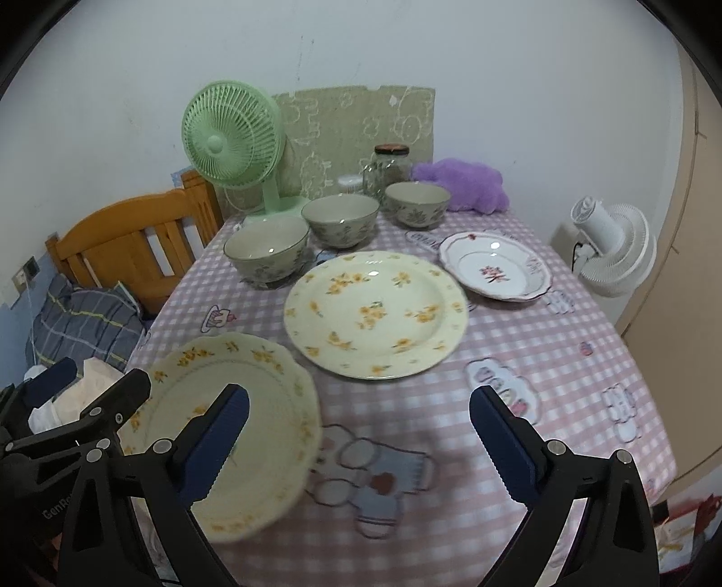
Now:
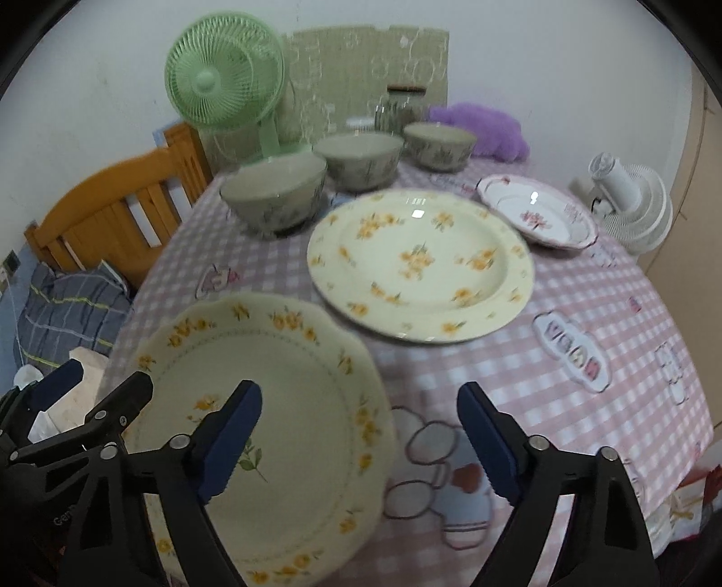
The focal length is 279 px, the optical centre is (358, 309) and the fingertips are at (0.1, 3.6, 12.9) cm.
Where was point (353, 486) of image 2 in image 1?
[291, 473]
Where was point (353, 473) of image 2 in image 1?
[292, 462]
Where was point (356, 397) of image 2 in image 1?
[302, 413]
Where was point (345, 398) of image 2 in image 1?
[295, 414]
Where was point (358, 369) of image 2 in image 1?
[305, 394]
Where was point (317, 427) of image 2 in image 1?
[275, 432]
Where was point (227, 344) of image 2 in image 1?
[220, 368]
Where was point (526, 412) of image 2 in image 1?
[442, 440]
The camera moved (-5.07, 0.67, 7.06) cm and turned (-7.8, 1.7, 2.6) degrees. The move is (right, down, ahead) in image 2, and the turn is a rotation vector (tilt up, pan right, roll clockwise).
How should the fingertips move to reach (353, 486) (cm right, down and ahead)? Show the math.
In image 1: (291, 473)
Lens distortion: too large to triangulate
Depth by eye ≈ 13.0 cm
Right of the camera ≈ -0.3 cm
Down from the camera ≈ 9.7 cm
From the fingertips = (right, down, depth) - fingertips = (-0.3, 9.7, 13.0) - (0.1, 3.6, 12.9) = (-0.4, 6.1, 0.1) cm
Between the fingers? no
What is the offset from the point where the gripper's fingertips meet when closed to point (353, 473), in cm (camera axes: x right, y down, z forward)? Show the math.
In image 1: (292, 462)
Lens distortion: too large to triangulate
Depth by eye ≈ 13.7 cm
Right of the camera ≈ -0.3 cm
Down from the camera ≈ 9.2 cm
From the fingertips = (right, down, depth) - fingertips = (-0.3, 9.2, 13.7) - (0.1, 3.6, 12.9) = (-0.4, 5.6, 0.8) cm
Between the fingers? no
